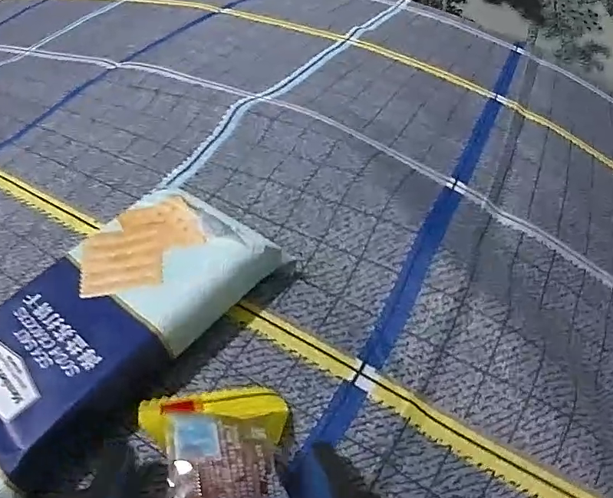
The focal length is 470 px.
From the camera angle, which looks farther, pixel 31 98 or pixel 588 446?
pixel 31 98

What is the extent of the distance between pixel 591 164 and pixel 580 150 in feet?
0.042

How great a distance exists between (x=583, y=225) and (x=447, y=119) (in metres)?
0.090

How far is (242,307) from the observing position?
0.503ft

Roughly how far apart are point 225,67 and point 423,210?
14.8 centimetres

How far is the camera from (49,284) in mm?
132

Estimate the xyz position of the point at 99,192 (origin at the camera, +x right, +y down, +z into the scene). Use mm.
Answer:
(-86, -26, 185)

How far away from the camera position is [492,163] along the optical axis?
223 mm

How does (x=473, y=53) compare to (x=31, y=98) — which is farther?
(x=473, y=53)

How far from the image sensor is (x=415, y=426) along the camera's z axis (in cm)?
13.1

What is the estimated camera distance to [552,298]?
0.169m

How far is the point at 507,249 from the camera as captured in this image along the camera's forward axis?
18.3 cm

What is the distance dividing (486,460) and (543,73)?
304 mm

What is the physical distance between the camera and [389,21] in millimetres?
336

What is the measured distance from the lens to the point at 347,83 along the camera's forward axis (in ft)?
0.846

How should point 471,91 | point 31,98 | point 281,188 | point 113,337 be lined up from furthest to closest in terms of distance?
point 471,91
point 31,98
point 281,188
point 113,337

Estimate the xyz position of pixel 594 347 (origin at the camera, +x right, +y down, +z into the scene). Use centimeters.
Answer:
(11.5, 3.2, 15.7)

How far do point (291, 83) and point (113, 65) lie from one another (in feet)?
0.370

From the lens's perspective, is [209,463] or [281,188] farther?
[281,188]

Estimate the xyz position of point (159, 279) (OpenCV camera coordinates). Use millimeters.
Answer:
(-44, 9, 135)

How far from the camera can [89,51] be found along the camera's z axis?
281mm

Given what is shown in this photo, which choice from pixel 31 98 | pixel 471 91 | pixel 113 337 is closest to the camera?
pixel 113 337

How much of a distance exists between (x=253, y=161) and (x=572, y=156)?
0.185 metres
